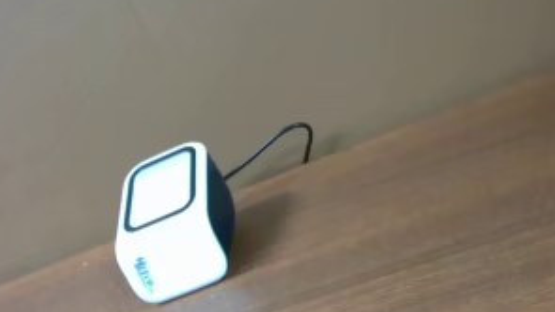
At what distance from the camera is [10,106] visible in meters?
0.681

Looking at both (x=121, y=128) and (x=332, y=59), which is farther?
(x=121, y=128)

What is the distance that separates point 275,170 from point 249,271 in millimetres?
191

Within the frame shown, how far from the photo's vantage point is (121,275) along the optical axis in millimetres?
628

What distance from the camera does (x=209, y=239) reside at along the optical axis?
19.99 inches

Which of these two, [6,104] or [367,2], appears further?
[6,104]

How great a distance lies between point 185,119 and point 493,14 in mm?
337

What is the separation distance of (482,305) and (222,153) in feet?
1.279

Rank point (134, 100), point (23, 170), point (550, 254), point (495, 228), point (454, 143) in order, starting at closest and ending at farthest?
point (550, 254), point (495, 228), point (454, 143), point (134, 100), point (23, 170)

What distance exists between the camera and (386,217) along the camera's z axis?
0.485 m

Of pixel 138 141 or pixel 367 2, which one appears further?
pixel 138 141

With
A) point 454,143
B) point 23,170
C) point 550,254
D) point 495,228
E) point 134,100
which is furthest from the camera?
point 23,170

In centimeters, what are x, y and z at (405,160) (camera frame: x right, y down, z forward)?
(11.9, 0.4, 55.2)

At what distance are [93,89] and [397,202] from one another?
0.353m

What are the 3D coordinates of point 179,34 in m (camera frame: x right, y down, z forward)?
(-0.096, -0.122, 0.628)

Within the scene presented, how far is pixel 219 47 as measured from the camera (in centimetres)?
63.0

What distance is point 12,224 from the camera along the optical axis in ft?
2.454

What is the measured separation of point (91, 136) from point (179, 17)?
17.0cm

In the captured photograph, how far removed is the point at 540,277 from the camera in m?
0.345

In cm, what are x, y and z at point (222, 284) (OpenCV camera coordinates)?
(-4.4, 10.7, 51.5)

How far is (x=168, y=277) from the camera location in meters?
0.522

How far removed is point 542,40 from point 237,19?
30.6cm

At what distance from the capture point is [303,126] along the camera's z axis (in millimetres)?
660
